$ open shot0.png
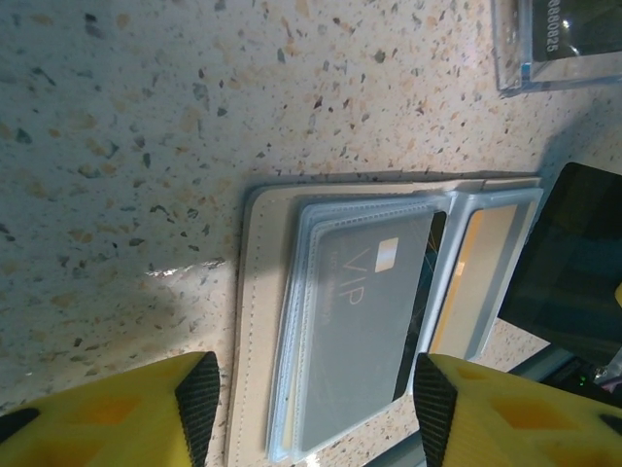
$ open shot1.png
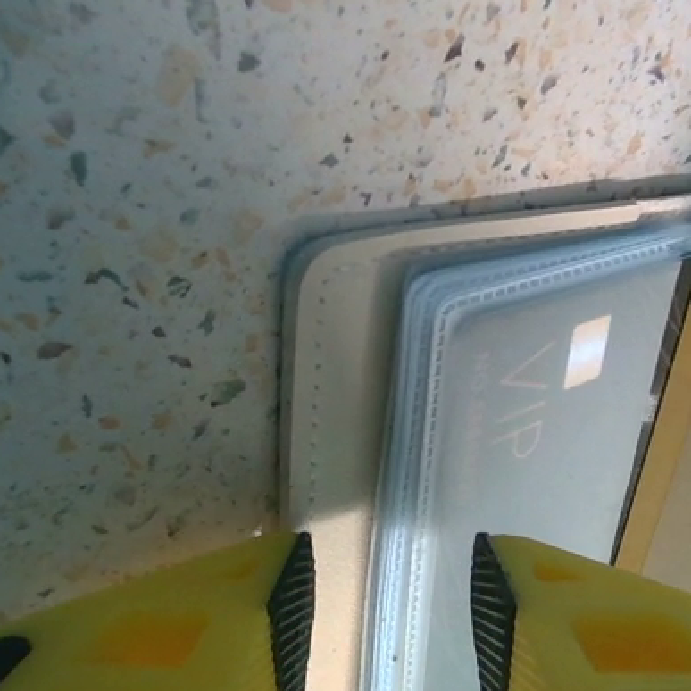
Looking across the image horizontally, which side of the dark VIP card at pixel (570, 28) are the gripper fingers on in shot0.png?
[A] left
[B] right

A

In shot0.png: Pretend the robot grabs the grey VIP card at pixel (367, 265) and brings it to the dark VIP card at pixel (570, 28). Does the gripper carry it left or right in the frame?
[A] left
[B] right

B

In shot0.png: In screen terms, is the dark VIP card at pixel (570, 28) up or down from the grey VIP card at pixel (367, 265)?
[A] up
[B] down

A

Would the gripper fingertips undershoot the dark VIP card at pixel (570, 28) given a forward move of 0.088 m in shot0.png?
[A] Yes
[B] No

B

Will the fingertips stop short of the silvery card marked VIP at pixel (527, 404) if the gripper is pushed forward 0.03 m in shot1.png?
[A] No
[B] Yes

A

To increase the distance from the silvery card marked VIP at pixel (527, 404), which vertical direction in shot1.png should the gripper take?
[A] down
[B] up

A

